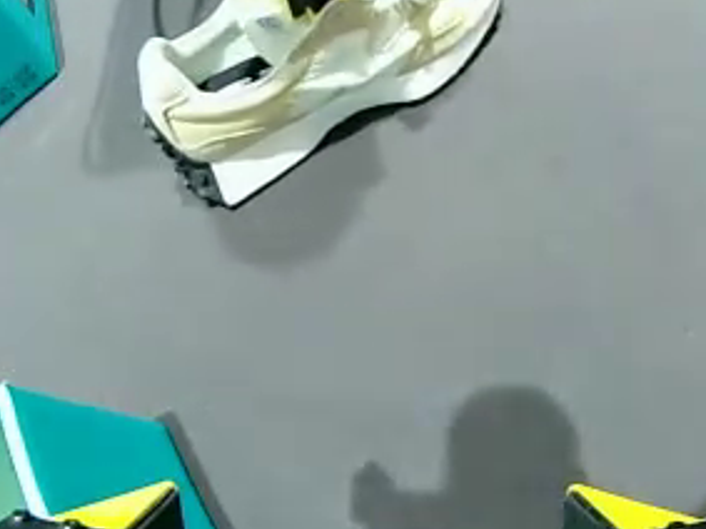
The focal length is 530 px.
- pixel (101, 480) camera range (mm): 214
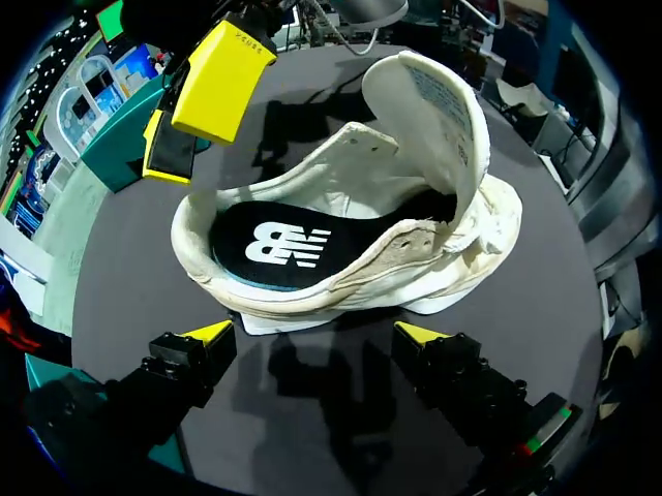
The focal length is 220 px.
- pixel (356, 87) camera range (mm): 352
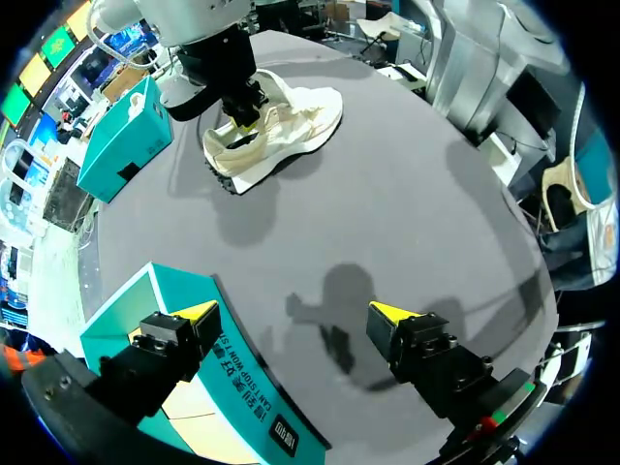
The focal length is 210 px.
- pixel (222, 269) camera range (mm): 312
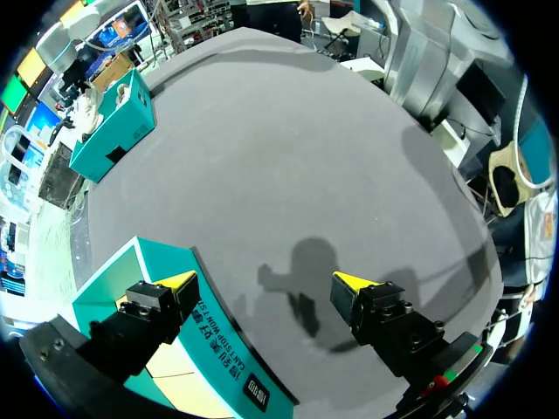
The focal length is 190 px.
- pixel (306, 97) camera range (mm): 392
